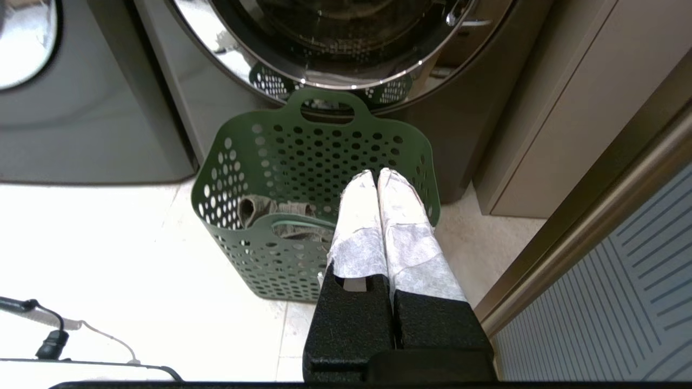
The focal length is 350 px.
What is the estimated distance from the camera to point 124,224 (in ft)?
2.762

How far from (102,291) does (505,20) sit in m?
0.914

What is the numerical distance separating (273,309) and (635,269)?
60.2 centimetres

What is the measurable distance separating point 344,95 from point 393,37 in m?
0.124

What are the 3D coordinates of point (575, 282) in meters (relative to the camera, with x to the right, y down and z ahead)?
(0.258, 0.099, 0.396)

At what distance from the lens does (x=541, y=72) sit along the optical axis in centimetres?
63.3

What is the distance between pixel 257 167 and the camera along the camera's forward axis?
0.733m

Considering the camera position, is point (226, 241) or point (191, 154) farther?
point (191, 154)

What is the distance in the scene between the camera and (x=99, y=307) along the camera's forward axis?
0.714 meters

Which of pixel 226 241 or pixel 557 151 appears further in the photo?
pixel 557 151

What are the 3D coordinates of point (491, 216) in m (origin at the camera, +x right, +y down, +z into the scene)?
(0.367, 0.053, 0.900)

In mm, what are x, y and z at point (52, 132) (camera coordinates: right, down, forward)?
(-640, -137, 760)

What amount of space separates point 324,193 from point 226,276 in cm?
27.9

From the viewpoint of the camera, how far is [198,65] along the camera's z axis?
0.621 meters

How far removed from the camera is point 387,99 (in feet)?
2.087

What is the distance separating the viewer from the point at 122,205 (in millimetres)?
876

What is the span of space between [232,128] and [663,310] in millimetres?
625

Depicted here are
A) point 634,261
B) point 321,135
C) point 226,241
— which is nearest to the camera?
point 634,261

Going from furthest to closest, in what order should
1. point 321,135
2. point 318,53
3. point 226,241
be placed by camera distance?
point 321,135
point 318,53
point 226,241

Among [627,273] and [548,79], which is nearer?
[627,273]

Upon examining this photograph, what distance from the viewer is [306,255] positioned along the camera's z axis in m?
0.537

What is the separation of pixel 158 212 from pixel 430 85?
27.49 inches

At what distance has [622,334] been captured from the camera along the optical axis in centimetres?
33.2
